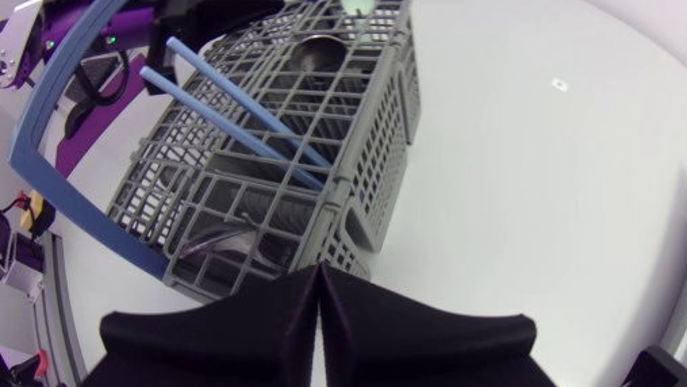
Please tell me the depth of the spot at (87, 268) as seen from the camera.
The depth is 30.4 centimetres.
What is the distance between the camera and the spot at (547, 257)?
The depth is 18.8 centimetres.
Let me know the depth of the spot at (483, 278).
Maybe 19.6 centimetres.
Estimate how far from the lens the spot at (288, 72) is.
Roughly 16.4 centimetres.
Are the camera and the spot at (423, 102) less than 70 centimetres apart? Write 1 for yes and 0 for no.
1
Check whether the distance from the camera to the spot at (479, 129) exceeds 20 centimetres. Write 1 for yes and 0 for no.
1
